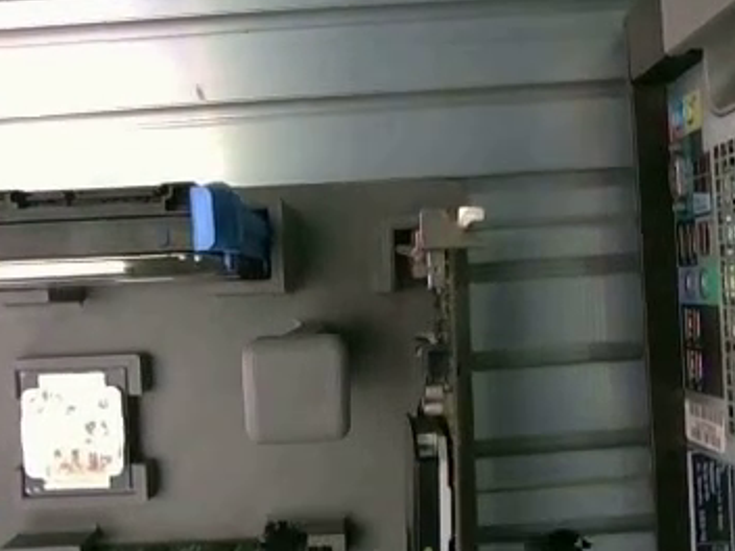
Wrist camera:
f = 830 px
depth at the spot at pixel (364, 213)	36.8 cm
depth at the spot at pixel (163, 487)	36.4 cm
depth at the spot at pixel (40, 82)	37.4 cm
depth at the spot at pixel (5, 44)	37.6 cm
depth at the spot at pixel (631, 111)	36.5 cm
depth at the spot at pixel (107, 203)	21.7 cm
